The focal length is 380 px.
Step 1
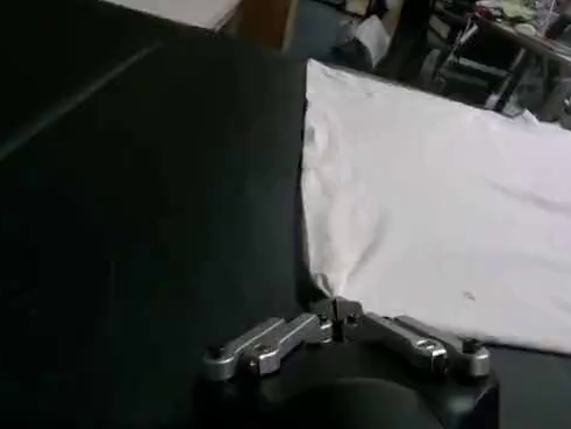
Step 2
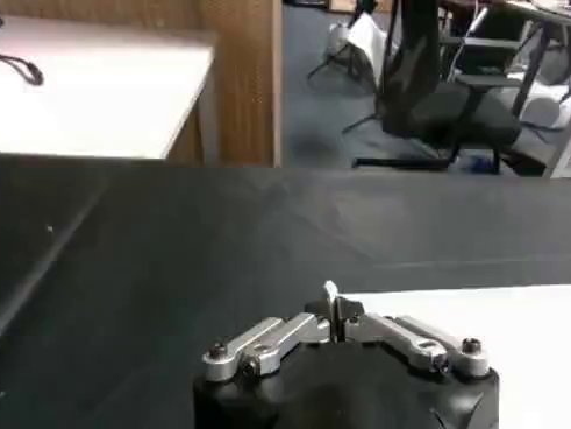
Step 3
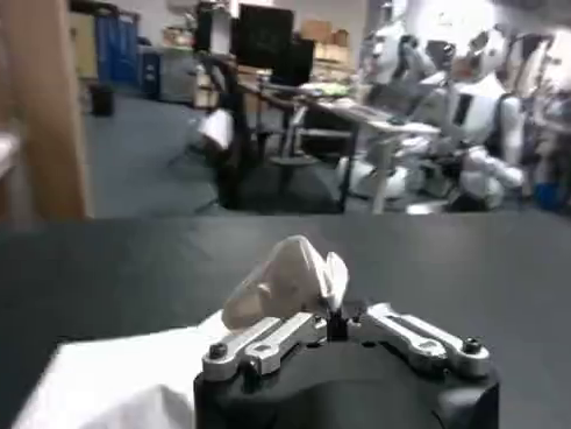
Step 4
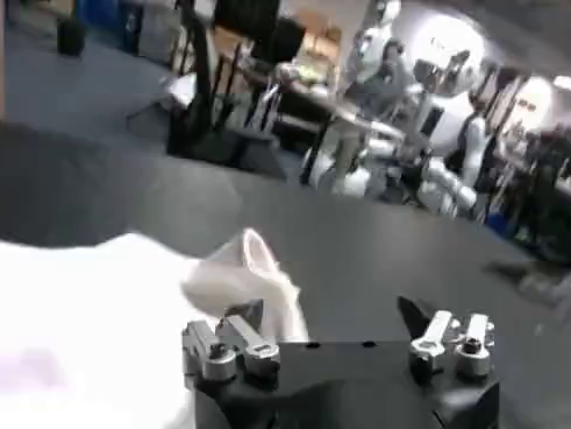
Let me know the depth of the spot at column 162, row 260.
331 millimeters

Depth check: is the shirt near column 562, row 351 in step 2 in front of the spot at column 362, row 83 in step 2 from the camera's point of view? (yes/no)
yes

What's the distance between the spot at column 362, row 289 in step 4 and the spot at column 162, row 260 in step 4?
213 millimeters

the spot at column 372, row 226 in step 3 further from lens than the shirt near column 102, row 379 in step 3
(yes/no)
yes

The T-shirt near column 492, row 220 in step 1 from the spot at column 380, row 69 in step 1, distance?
1682 millimeters

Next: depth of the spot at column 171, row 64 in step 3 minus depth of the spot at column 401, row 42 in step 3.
3282 millimeters

